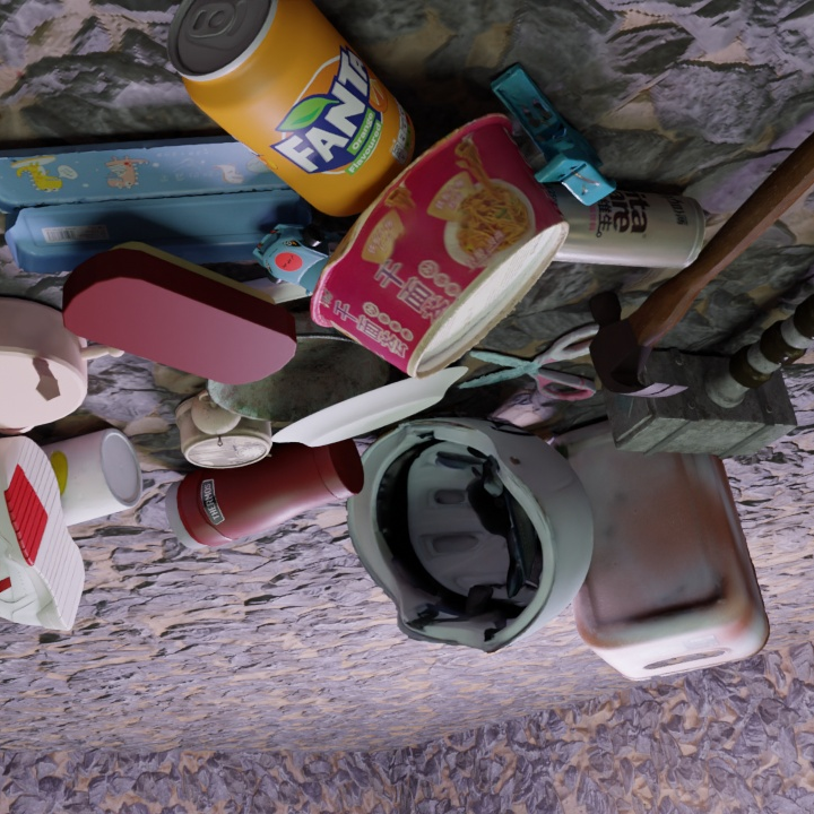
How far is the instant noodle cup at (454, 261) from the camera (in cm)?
66.0
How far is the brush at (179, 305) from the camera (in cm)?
74.7
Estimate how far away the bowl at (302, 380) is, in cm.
88.8
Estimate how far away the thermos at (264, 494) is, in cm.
109.0
